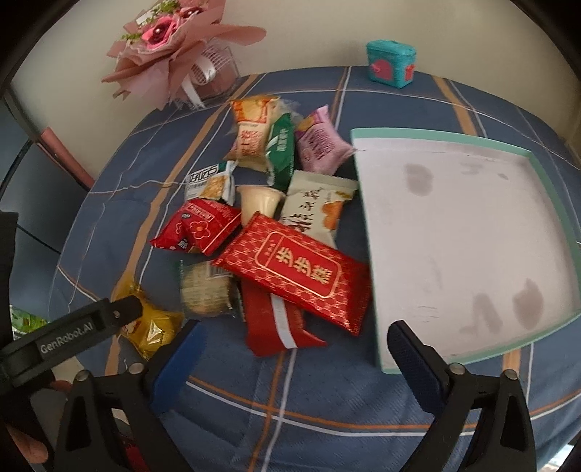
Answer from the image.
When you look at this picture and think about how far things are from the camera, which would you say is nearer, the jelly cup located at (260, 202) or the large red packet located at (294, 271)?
I'd say the large red packet.
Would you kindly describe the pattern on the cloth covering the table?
The dark blue cloth has a pattern of crossing tan and pale lines.
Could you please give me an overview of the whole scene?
A collection of small, colourful snack packets lies on a dark blue checked cloth beside an empty white container with a pale green rim. A wrapped bouquet and a small teal and red box sit towards the back. Black gripper parts and a cylindrical device marked with a camera brand are visible in the foreground.
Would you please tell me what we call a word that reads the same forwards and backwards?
A palindrome
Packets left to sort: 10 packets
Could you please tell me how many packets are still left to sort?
There are 10 packets left to sort.
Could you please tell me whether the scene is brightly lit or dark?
Brightly lit
